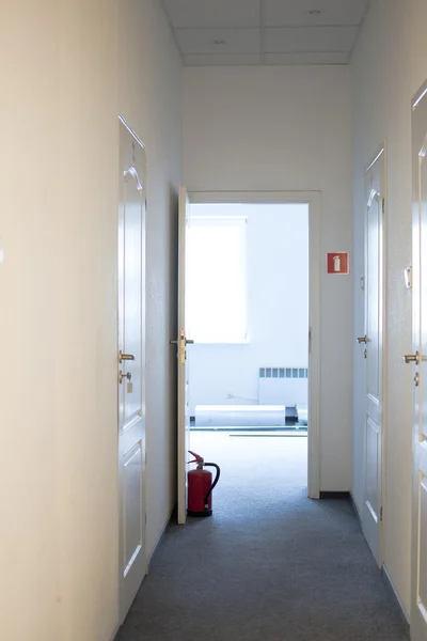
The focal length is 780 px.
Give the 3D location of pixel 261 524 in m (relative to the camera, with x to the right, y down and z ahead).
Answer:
(0.31, 1.34, 5.12)

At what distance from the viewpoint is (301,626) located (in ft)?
11.3

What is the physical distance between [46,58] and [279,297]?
7.92m

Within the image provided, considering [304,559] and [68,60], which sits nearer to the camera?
[68,60]

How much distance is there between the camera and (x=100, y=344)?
2926 mm

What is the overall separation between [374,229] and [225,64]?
7.09 feet

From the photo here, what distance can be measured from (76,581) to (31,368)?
89 centimetres

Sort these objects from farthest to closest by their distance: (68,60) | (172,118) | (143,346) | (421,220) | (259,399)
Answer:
1. (259,399)
2. (172,118)
3. (143,346)
4. (421,220)
5. (68,60)

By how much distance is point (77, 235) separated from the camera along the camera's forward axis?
255 cm

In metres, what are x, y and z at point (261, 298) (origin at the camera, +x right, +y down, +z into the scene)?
(0.61, -0.28, 9.96)

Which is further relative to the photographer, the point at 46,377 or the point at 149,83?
the point at 149,83

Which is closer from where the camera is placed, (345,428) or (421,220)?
(421,220)

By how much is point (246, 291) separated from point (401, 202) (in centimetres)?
639

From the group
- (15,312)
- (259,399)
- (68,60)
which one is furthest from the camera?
(259,399)

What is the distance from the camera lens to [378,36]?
4.33 m

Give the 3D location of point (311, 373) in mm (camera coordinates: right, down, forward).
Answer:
(738, 399, 5867)

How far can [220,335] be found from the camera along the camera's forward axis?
9.95 metres

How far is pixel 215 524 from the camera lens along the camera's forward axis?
16.8ft

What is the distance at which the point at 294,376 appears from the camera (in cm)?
981

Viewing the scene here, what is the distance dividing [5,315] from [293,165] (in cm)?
441

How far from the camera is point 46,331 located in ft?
7.14

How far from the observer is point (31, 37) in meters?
2.01

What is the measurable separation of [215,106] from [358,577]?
3591 mm
